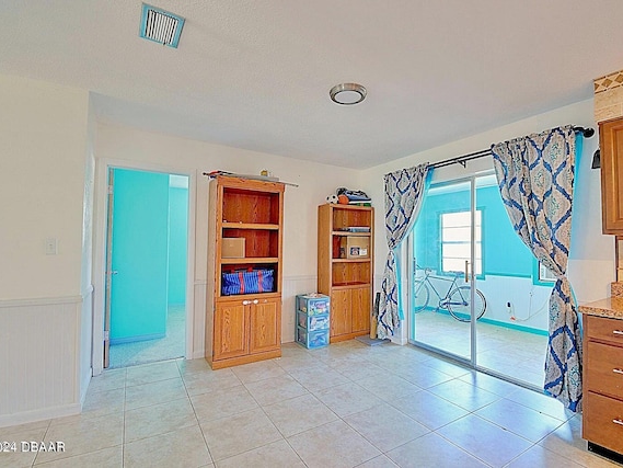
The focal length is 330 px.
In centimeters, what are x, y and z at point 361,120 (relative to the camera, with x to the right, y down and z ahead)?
(49, -109, 315)

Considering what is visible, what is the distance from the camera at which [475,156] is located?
135 inches

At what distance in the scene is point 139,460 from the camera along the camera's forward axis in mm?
2062

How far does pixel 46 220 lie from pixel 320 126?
243cm

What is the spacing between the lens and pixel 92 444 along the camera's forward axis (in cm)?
224

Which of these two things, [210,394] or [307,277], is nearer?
[210,394]

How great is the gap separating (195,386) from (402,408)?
188cm

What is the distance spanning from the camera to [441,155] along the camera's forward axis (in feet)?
12.7

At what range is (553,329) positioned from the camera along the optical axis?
255 cm

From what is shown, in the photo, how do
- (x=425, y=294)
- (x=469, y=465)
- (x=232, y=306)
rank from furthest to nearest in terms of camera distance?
(x=425, y=294) → (x=232, y=306) → (x=469, y=465)

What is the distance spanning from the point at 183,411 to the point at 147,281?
99.3 inches

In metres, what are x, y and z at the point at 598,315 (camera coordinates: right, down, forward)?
(1.83, 0.52, 2.02)

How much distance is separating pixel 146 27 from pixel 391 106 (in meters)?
1.88

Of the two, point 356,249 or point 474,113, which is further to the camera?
point 356,249

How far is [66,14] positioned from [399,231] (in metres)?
3.66

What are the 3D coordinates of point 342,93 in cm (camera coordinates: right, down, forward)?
(24, -109, 256)

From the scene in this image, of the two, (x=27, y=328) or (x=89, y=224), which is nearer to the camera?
(x=27, y=328)

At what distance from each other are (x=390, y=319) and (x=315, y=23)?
139 inches

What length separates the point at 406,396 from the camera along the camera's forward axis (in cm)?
286

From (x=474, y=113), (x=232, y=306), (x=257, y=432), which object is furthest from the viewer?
(x=232, y=306)

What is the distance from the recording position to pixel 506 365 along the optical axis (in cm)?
346

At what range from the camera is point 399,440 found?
2226mm

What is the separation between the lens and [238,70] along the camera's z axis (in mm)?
2323
